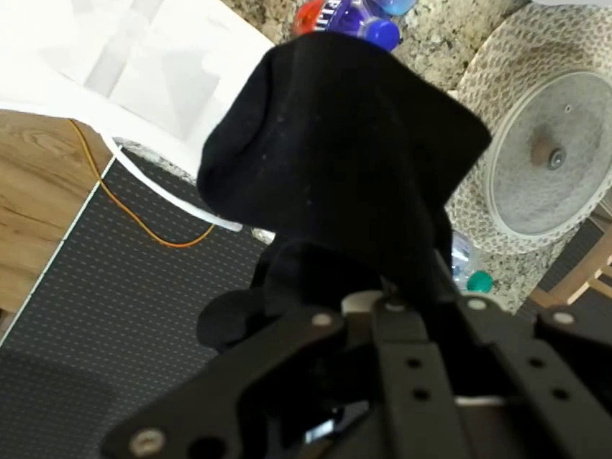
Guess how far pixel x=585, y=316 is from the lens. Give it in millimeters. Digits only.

122

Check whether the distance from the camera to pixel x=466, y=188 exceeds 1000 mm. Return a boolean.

False

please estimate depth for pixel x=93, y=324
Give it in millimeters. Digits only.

1650

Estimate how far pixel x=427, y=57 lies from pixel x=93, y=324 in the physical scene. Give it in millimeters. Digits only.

1395

